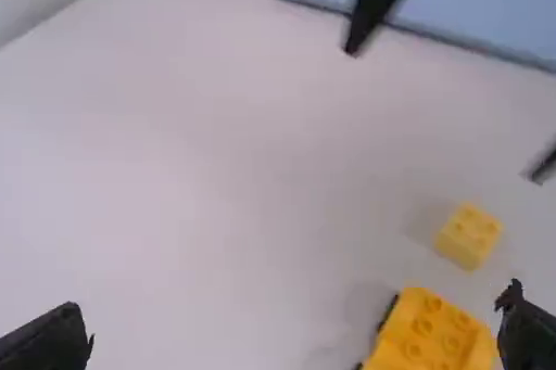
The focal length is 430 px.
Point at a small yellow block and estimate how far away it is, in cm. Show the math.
Pixel: (471, 233)
Edges: (453, 261), (484, 212)
Size in pixels = sqrt((484 - 453)**2 + (261 - 212)**2) = 58 px
Actual size ~ 3.9 cm
Distance from the camera = focal length * actual size / size in pixels = 430 * 3.9 / 58 = 28.9 cm
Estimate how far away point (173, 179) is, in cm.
31.4
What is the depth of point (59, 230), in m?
0.28
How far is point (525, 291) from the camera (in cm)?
27.5
